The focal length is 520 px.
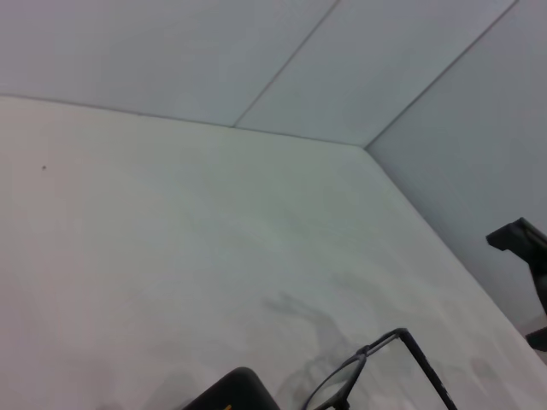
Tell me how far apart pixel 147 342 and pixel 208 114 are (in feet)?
0.94

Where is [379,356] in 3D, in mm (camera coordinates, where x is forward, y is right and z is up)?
(479, 103, -137)

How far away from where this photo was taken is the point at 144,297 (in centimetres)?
33.7

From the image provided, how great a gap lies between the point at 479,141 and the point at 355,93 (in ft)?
0.73

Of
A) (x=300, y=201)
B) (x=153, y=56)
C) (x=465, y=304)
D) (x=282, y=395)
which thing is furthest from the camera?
(x=465, y=304)

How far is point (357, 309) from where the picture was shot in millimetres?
512

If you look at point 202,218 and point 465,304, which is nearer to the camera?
point 202,218

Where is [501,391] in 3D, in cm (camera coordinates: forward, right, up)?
(60.3, 26.8, -21.1)

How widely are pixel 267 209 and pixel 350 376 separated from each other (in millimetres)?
210

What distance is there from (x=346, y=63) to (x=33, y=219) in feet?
1.34

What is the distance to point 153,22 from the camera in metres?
0.39

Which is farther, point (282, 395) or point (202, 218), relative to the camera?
point (202, 218)

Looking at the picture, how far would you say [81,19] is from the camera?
35.4 cm

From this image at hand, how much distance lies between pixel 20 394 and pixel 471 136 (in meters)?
0.71

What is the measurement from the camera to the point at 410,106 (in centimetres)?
82.5

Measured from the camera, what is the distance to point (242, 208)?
49.2cm

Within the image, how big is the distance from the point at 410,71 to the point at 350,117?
101 mm

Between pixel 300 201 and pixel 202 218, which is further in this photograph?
pixel 300 201

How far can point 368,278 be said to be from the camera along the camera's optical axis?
1.877 feet

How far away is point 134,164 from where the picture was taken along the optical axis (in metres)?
0.42

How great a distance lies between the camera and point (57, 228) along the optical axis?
32.8cm

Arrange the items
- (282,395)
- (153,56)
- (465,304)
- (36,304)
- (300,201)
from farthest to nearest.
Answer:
(465,304) → (300,201) → (153,56) → (282,395) → (36,304)

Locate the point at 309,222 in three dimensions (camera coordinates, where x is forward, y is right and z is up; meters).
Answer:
(0.567, 0.046, -0.016)
